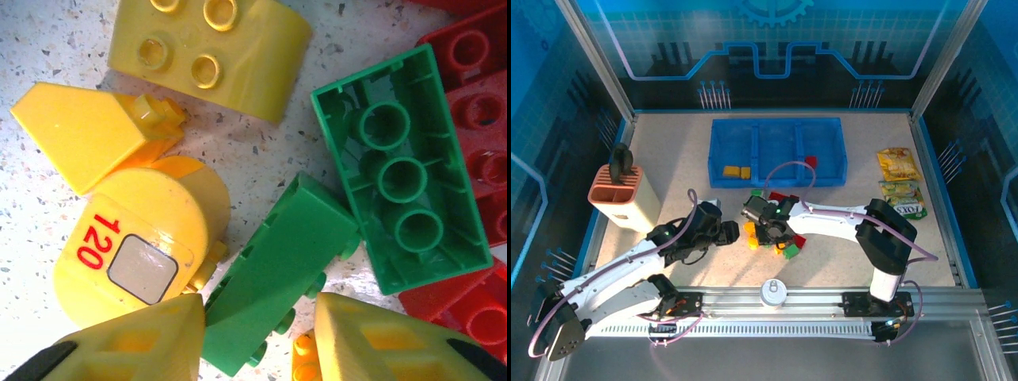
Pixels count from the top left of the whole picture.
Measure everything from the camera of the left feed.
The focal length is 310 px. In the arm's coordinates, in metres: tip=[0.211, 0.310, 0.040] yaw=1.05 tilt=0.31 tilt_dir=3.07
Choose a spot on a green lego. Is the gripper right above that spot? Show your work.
Green lego: at (273, 294)
Going straight down, the gripper lands at: (259, 308)
Error right in the image ≈ 0.005 m
Error up in the image ≈ 0.006 m
Image right, in the arm's axes = (cos(yaw), sin(yaw)) = (cos(1.05), sin(1.05)) = (0.498, 0.867)
Image up, in the arm's axes = (-sin(yaw), cos(yaw)) = (-0.867, 0.498)
Move = error right × image right + error up × image up = 0.005 × (0.498, 0.867) + 0.006 × (-0.867, 0.498) = (-0.003, 0.007) m
New position = tip + move = (0.211, 0.310) + (-0.003, 0.007) = (0.208, 0.317) m
Length of the move = √((-0.003)² + 0.007²) = 0.008 m
Lined up (within 0.02 m)? 0.008 < 0.02, so yes
